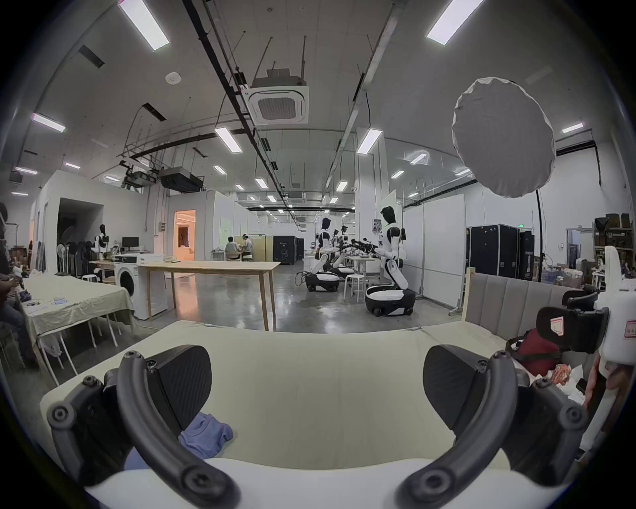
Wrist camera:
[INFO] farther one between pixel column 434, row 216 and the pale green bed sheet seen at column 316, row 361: pixel column 434, row 216
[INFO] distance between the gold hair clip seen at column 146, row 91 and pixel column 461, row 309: not in this picture
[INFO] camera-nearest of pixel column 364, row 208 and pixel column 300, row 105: pixel column 300, row 105
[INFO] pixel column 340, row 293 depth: 378 centimetres
